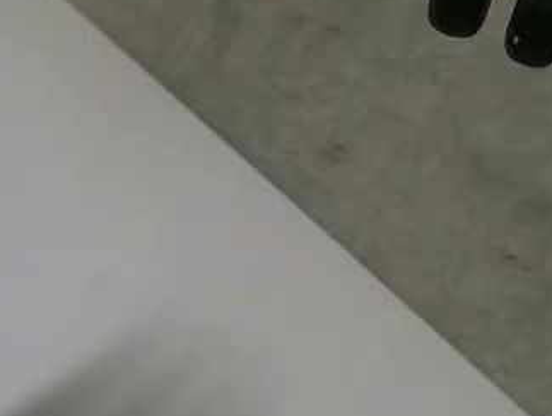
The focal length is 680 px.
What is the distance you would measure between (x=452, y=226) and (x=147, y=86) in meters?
0.35

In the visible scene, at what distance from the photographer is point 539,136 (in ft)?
2.09

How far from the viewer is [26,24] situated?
2.106 ft

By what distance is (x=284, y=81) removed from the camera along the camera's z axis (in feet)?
2.32

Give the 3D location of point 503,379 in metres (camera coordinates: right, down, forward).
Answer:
(0.233, 0.175, 0.695)

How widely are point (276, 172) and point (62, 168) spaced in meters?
0.30

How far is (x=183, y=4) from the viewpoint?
0.73 m

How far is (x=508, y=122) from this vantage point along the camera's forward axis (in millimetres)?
644

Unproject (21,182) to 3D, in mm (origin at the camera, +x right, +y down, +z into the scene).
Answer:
(-166, -17, 433)

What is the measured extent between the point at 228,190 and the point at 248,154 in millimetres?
106

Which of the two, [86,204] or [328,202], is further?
[328,202]

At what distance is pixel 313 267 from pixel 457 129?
0.20m

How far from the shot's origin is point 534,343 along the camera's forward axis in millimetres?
678

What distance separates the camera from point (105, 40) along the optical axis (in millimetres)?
749

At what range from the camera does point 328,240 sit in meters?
0.70

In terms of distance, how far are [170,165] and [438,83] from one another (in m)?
0.27

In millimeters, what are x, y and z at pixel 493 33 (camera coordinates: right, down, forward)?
(200, -161, 631)

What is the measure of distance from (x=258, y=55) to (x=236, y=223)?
0.21m

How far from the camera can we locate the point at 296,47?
0.69 meters

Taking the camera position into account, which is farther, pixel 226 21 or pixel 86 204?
pixel 226 21
